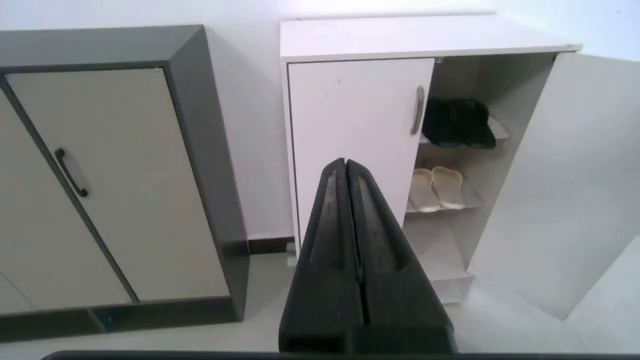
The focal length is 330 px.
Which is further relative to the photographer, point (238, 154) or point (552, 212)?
point (238, 154)

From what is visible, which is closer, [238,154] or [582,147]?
[582,147]

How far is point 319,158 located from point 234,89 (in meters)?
0.295

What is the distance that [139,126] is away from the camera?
1.588 feet

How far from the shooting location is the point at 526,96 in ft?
1.862

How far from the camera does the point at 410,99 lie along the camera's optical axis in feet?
1.643

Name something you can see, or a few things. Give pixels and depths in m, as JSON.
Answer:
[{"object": "black handle", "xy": [70, 174], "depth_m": 0.530}, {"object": "white cabinet", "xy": [401, 37], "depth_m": 0.513}, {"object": "pale floor", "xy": [250, 306], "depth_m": 0.892}, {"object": "metal handle", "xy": [417, 110], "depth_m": 0.512}, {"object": "dark grey cabinet", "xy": [190, 150], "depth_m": 0.514}]

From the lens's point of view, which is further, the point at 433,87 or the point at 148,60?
the point at 433,87

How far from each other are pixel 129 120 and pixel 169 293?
43.5 centimetres

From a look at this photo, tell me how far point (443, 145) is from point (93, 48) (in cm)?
59.2

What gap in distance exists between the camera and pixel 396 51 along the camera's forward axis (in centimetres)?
45.2

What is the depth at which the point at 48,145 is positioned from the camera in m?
0.497

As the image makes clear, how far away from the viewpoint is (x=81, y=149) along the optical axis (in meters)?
0.505

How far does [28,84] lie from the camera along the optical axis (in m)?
0.443

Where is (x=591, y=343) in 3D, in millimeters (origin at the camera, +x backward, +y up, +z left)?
(-825, -400, -696)

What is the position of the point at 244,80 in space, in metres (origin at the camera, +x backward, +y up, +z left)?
(-0.704, 0.224, 0.155)

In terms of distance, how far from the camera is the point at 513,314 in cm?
87.2

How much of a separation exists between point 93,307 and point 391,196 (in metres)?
0.718
